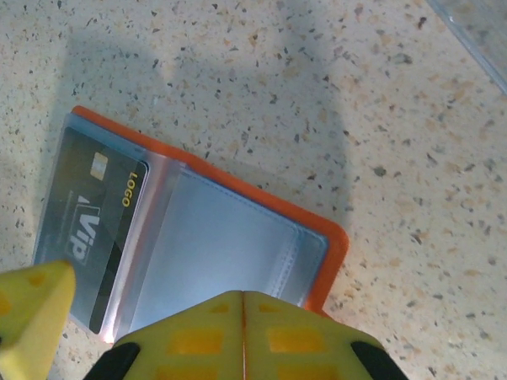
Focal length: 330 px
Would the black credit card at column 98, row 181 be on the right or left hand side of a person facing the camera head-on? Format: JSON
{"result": "right"}
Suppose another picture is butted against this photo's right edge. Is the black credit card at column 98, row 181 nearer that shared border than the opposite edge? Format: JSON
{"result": "no"}
